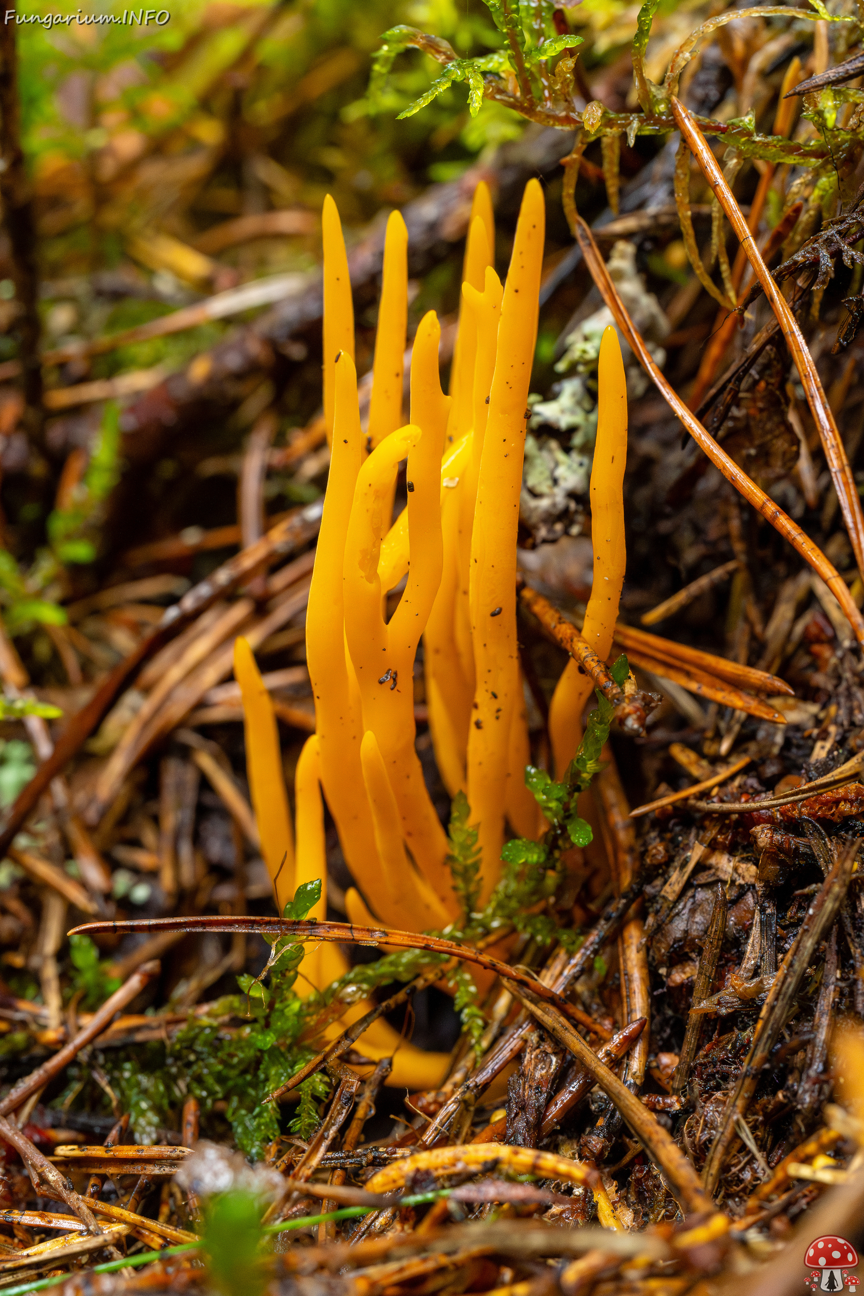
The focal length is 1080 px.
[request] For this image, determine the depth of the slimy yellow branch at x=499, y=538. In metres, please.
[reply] 0.082
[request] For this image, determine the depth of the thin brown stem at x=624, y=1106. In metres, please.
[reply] 0.073
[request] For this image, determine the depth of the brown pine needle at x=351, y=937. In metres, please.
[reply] 0.083
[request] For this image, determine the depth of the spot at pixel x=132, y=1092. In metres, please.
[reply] 0.094
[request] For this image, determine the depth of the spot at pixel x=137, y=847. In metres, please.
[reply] 0.121
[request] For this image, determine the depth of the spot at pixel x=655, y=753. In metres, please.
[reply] 0.101
